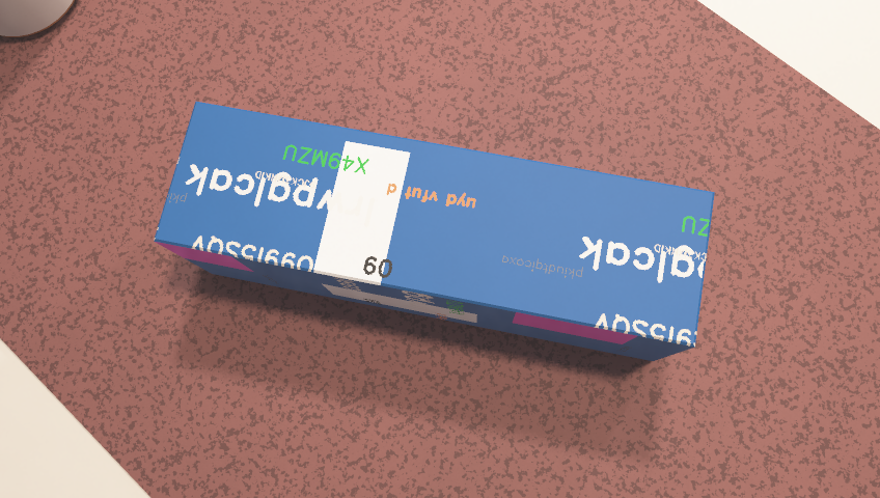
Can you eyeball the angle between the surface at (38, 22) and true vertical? About 0°
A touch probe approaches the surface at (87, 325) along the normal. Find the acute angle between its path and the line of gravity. About 0°
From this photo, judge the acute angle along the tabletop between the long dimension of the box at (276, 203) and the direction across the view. About 12°
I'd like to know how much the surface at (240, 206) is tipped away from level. About 0°
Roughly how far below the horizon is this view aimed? About 76°
